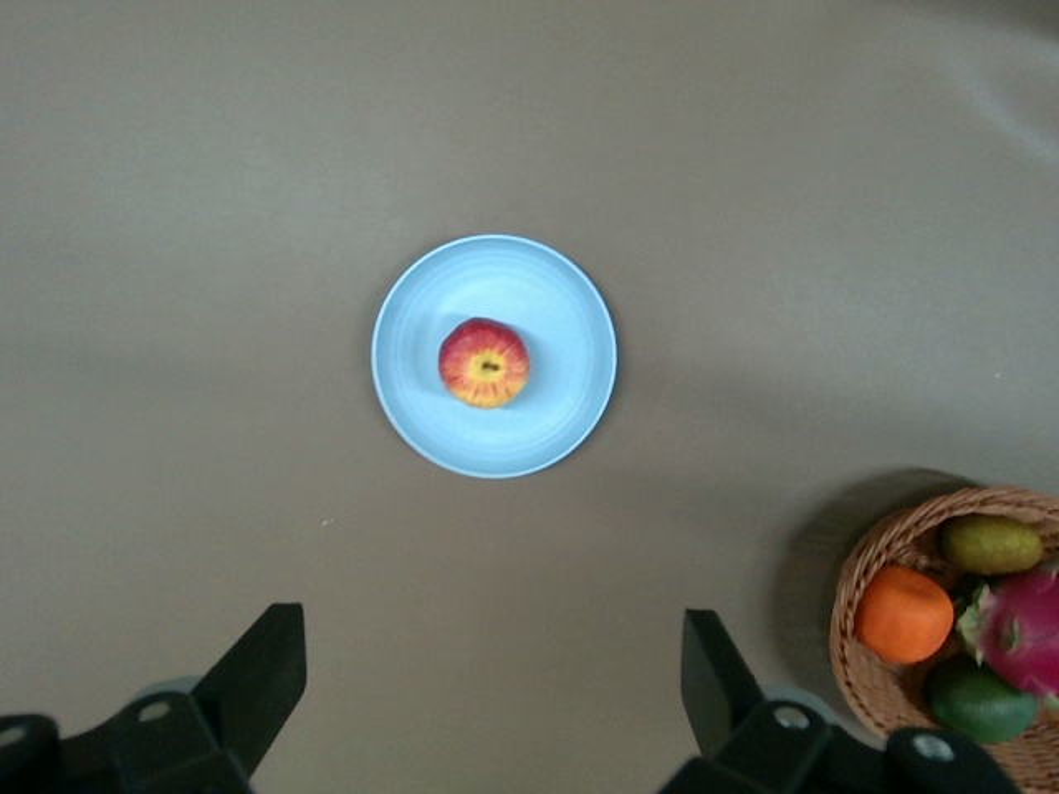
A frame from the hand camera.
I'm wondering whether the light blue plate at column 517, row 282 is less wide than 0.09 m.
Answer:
no
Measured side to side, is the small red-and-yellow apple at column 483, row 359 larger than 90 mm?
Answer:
no
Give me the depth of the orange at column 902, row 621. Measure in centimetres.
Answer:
50
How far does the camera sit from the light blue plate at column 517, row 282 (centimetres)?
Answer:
53
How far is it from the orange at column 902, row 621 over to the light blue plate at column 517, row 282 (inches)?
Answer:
16
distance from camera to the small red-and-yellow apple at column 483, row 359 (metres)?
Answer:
0.48
